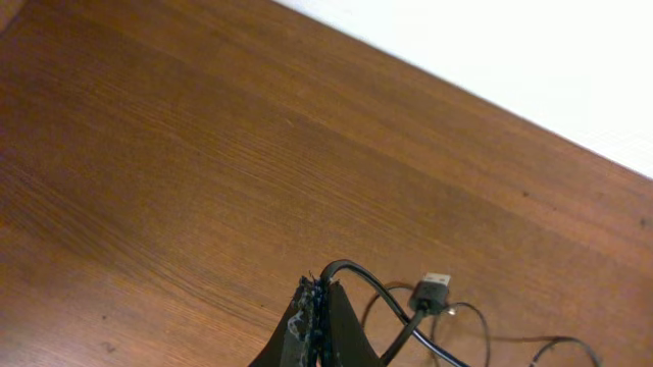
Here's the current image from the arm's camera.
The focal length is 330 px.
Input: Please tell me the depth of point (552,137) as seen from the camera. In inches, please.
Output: Around 19.9 inches.
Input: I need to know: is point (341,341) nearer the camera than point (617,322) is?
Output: yes
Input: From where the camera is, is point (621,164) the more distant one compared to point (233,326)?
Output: yes
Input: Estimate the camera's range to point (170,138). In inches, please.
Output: 16.8 inches.
